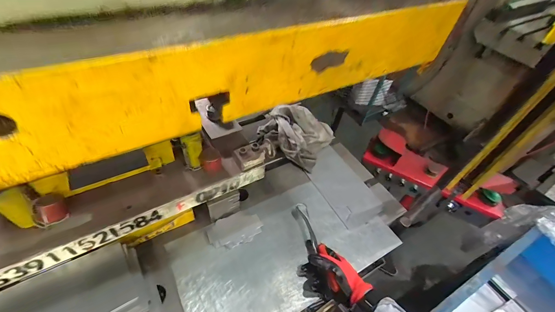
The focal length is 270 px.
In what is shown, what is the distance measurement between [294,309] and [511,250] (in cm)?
123.4

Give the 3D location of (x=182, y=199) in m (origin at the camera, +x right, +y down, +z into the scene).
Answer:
(-0.193, 0.089, 0.550)

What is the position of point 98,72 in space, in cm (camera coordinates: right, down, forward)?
(-12.7, -5.9, 19.1)

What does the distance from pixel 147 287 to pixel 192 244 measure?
11.5cm

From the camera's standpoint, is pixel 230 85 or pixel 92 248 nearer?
pixel 230 85

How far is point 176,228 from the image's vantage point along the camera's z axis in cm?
61.9

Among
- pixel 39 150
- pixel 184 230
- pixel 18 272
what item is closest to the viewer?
pixel 39 150

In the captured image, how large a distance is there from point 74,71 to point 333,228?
61.3cm

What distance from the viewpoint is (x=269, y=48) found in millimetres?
255

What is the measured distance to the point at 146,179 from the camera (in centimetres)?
56.4

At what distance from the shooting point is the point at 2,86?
0.169m

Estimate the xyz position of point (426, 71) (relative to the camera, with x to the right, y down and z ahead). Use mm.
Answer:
(1183, -669, 2136)

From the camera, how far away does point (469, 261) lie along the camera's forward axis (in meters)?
1.571

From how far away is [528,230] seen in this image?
115.6cm

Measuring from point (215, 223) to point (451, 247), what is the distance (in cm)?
150.2

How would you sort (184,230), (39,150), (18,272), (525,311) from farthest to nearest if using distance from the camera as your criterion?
(525,311) → (184,230) → (18,272) → (39,150)

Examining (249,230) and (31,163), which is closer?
(31,163)

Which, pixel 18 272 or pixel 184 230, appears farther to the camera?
pixel 184 230

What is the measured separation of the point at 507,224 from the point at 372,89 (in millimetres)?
1413

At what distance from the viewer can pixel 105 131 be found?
22.5 cm

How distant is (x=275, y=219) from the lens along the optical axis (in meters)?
0.682

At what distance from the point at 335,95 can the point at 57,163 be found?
5.711 feet

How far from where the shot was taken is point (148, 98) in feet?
0.741
